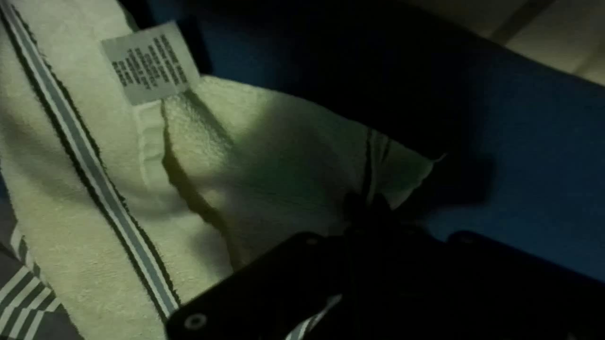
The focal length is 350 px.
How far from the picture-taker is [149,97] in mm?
166

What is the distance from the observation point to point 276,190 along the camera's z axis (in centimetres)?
17.5

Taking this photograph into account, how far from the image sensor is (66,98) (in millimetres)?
171

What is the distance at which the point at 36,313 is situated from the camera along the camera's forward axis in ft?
0.851

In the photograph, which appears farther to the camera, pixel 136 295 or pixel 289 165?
pixel 136 295

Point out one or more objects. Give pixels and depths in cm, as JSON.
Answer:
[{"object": "towel", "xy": [265, 156], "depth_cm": 17.3}]

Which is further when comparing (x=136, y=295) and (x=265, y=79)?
(x=136, y=295)

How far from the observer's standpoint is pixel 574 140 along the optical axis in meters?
0.170

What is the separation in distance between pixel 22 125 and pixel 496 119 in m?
0.235

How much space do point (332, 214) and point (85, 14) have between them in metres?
0.147

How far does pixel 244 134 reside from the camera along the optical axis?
17.3 centimetres

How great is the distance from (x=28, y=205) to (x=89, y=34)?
0.099 meters

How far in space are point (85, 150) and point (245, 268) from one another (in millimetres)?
124

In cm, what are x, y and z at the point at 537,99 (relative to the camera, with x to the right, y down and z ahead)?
(11.1, -3.5, 16.6)

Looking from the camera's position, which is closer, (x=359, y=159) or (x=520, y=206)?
(x=359, y=159)

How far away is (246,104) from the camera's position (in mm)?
170

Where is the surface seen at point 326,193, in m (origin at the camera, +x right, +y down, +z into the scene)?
(0.011, 0.010, 0.171)

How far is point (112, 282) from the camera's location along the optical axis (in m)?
0.196
